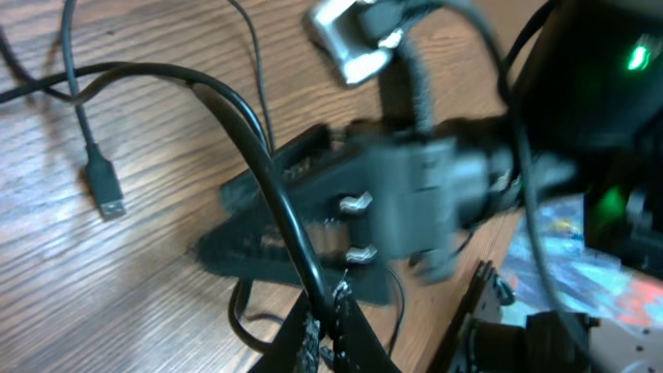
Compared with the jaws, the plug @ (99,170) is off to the left.
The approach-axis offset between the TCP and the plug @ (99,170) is 124 millimetres.
